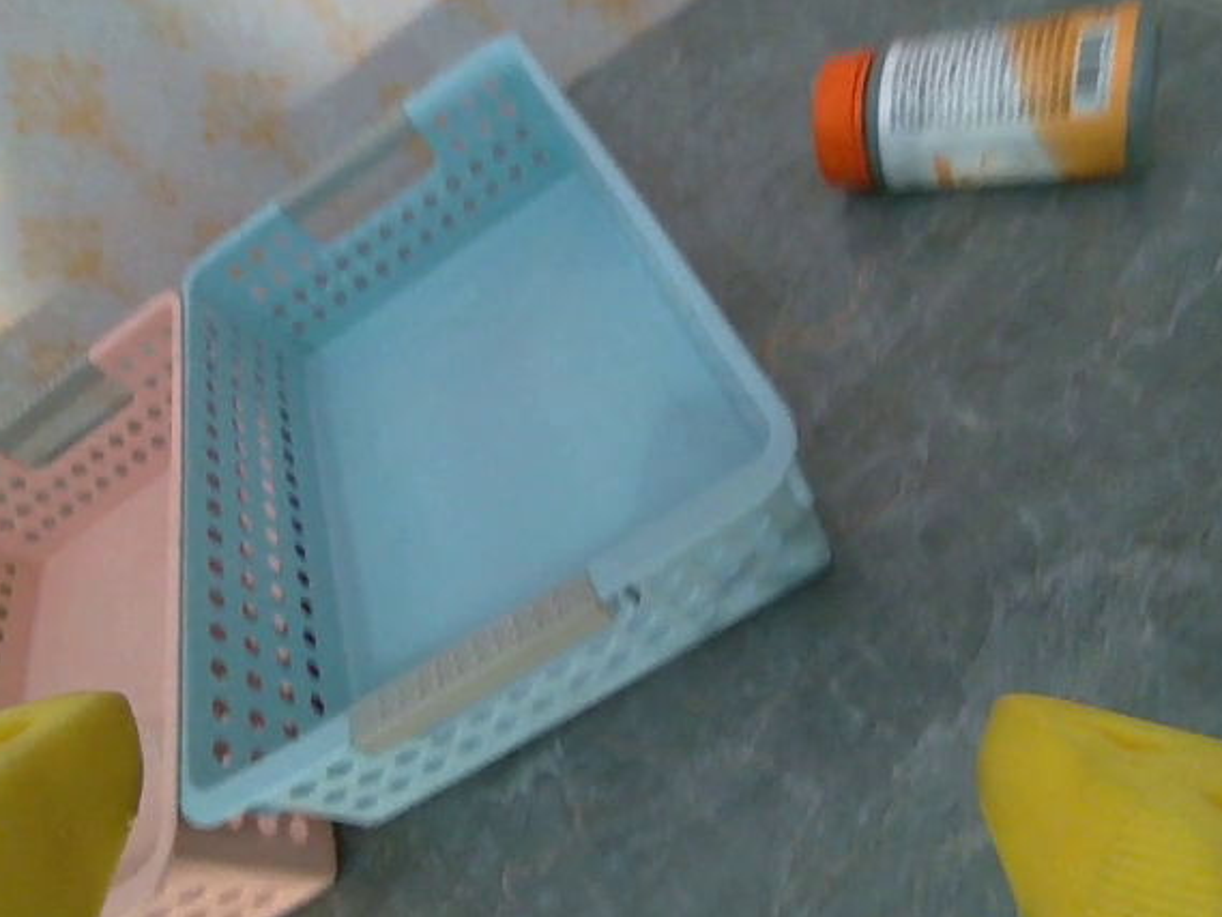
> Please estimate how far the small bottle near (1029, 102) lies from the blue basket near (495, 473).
9.6in
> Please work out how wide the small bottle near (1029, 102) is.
2.2in
